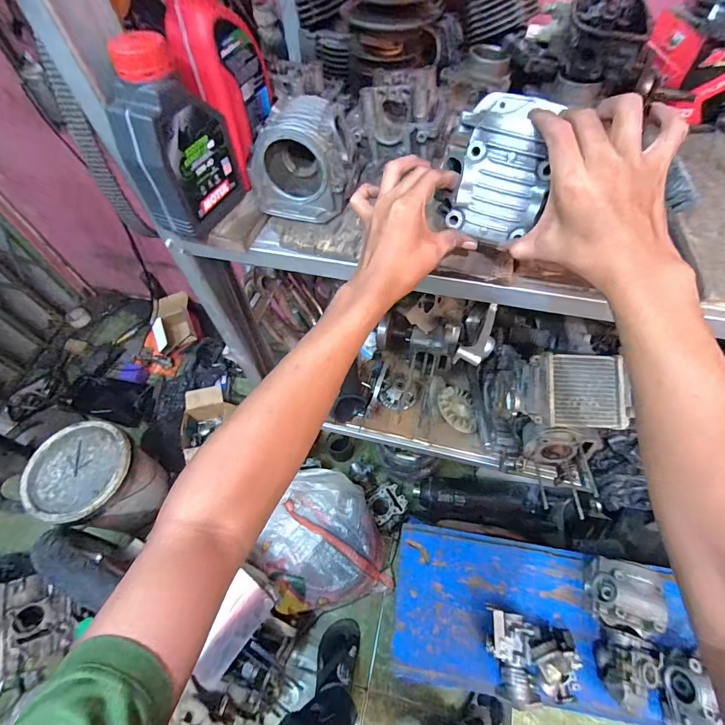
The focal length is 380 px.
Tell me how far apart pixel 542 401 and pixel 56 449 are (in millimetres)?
1352

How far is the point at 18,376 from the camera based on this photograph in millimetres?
1677

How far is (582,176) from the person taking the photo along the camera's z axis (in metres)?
0.284

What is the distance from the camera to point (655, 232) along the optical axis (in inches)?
11.23

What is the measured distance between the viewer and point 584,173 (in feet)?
0.928

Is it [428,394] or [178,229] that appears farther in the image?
[428,394]

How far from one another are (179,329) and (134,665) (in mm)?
1637

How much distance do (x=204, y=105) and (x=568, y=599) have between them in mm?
1029

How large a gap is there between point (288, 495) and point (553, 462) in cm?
77.6

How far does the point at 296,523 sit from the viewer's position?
1.162m

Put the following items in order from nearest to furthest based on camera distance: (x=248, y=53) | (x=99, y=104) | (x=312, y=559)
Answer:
(x=99, y=104)
(x=248, y=53)
(x=312, y=559)

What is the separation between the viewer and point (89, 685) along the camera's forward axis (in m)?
0.196

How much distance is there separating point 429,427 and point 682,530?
703 mm

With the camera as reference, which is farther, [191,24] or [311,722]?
[311,722]

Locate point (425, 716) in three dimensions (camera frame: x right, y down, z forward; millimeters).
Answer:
(175, 988, 1064)

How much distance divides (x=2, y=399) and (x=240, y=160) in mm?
1821

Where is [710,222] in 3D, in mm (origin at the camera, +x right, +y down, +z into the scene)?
(453, -182, 497)

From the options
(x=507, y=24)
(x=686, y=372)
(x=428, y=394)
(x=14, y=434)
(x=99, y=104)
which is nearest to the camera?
(x=686, y=372)

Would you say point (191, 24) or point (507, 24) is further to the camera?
point (507, 24)

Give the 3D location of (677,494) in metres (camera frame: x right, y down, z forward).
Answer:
(0.211, 0.088, 0.255)

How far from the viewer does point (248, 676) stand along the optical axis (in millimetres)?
873

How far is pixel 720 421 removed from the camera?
24.2cm

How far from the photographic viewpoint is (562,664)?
65.8 centimetres
